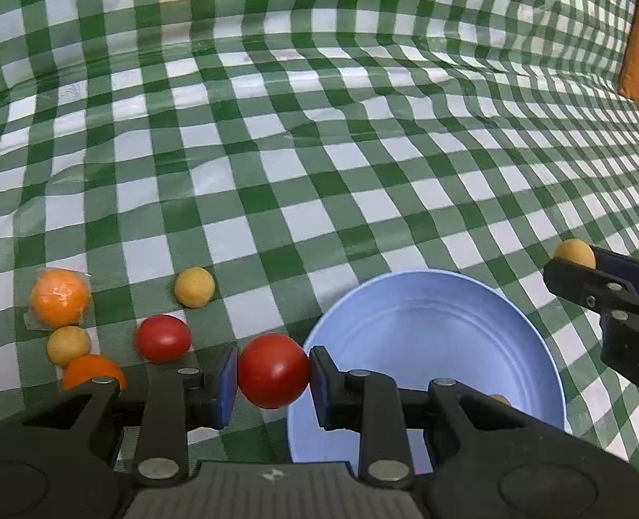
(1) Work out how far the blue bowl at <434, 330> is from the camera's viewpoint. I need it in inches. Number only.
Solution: 10.5
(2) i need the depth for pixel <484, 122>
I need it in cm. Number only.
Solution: 42.9
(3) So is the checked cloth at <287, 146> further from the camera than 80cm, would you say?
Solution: No.
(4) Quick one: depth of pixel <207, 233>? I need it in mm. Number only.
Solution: 277
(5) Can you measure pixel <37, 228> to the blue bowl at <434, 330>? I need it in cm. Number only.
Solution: 30.6
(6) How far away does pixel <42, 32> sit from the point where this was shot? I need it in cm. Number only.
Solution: 28.0
